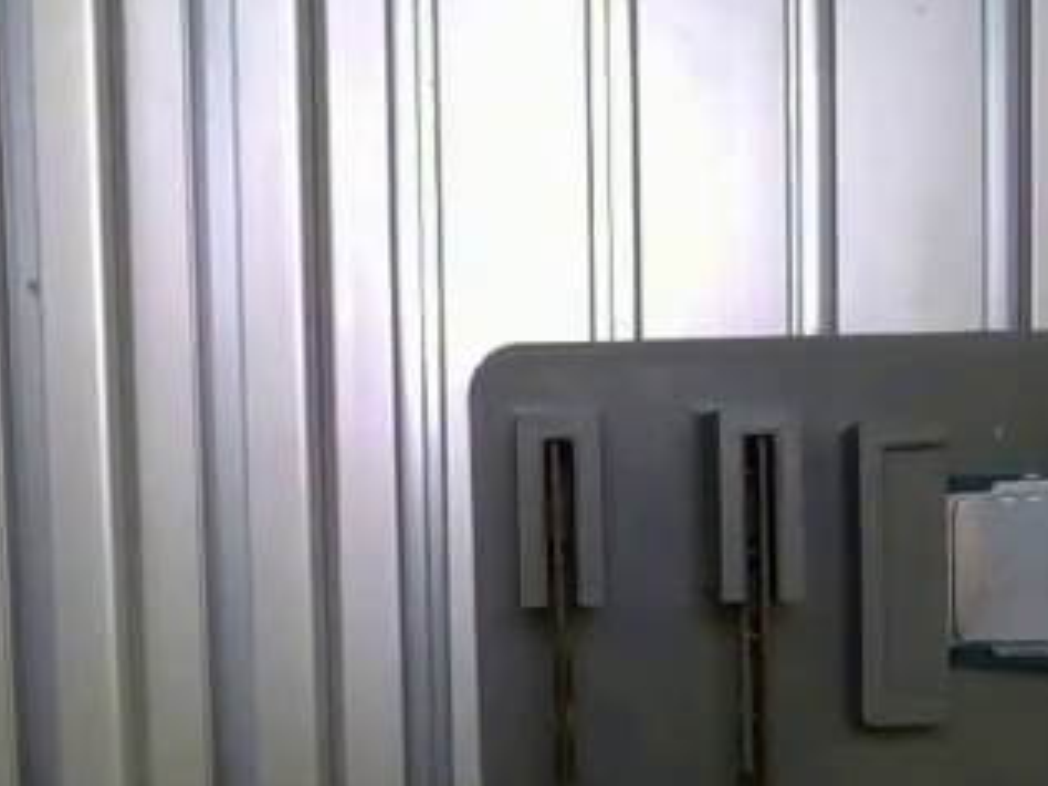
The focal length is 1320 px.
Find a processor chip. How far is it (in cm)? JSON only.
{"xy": [1039, 545], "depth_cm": 24.7}
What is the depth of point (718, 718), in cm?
25.5
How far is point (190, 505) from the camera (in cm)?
25.9
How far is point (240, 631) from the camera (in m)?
0.262
